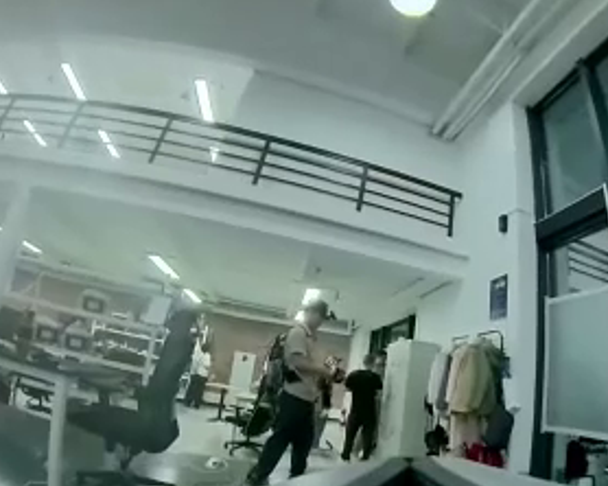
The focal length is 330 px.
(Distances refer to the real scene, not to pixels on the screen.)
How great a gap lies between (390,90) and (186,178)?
2799 millimetres

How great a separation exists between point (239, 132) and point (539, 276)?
139.30 inches

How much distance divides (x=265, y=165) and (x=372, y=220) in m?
1.340

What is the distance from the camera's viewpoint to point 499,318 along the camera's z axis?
2582mm

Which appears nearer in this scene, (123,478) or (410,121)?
(123,478)

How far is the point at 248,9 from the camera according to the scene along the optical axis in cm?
430.6

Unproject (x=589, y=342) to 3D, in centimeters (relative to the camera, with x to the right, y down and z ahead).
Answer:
(211.1, 71.1, 177.6)

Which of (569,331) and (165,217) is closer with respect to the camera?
(569,331)

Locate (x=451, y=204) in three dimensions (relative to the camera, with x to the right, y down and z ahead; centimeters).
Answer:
(183.5, -53.2, 389.9)

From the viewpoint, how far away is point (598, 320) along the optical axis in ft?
5.731

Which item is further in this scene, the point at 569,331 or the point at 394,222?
the point at 394,222

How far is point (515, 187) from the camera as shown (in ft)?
9.178

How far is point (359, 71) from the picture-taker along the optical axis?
4264 millimetres

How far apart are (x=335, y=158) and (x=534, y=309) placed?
2714 mm

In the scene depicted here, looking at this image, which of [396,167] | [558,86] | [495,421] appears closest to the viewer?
[495,421]

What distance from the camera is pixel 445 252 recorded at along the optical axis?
3468mm

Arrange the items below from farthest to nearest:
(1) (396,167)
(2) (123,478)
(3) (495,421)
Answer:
(1) (396,167), (3) (495,421), (2) (123,478)

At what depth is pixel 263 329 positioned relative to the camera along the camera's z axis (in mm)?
6714

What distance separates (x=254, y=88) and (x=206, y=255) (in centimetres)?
222.2

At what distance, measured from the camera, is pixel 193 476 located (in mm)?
2157

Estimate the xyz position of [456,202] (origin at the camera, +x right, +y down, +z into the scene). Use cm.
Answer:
(192.0, -57.2, 394.5)

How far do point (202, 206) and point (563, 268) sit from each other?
11.346 feet

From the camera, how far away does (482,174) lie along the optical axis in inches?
136.79
